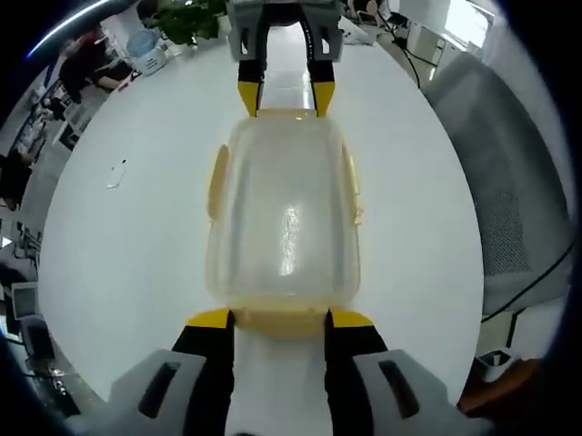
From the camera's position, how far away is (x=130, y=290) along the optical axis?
0.18 metres

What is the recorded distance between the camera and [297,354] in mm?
148

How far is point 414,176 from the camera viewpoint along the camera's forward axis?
0.20m

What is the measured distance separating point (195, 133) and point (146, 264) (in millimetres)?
201

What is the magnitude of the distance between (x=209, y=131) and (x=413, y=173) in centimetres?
28.7

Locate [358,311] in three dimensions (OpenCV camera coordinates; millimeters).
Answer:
(68, 86, 157)

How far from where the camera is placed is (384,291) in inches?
6.31

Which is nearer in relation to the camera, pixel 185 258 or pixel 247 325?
pixel 247 325

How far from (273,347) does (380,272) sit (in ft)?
0.41

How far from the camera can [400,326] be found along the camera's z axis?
0.478 feet

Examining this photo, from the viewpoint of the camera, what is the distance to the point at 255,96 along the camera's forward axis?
0.16m

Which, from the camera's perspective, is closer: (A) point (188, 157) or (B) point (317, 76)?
(B) point (317, 76)

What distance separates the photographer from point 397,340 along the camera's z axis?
0.14m

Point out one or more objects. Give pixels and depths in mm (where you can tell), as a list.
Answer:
- grey mesh office chair (514, 182)
- round white desk (127, 254): 193 mm
- clear rectangular plastic food container (284, 213)
- yellow side latches (218, 177)
- yellow end latch (277, 318): 109 mm

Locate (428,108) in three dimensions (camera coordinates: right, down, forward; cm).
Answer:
(27.2, -21.3, 24.4)

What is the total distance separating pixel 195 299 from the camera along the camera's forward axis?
171mm

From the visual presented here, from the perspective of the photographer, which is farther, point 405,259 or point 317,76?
point 405,259

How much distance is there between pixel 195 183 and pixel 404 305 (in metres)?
0.27
